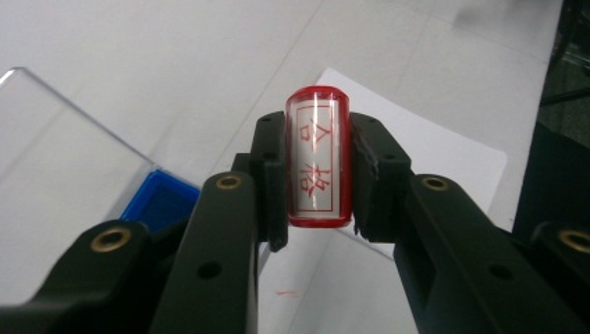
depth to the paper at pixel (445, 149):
219 millimeters
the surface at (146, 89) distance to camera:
226 millimeters
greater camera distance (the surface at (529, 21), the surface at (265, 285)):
The surface at (529, 21)
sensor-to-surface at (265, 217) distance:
87 millimeters
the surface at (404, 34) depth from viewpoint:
260 millimeters
